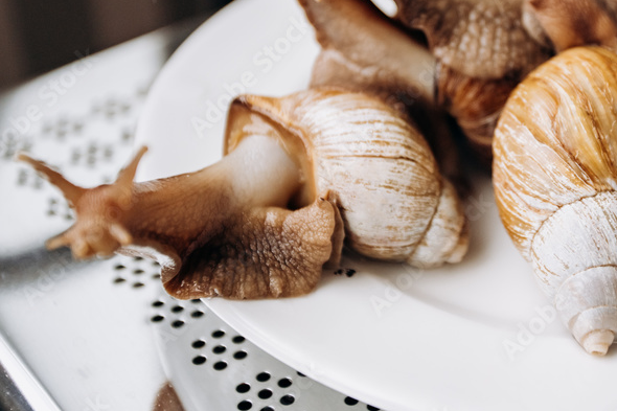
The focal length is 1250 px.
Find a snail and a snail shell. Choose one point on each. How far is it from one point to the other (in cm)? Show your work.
Snail: at (278, 200), depth ≈ 34.0 cm
Snail shell: at (580, 185), depth ≈ 32.0 cm
Offset in the image plane ≈ 8.1 cm
Depth offset = 34.0 − 32.0 = 2.0 cm
Total distance = √(offset in the image plane² + depth offset²) = √(8.1² + 2.0²) = 8.3 cm
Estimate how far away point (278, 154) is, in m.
0.344
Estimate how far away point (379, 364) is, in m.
0.304
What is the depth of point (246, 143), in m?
0.345
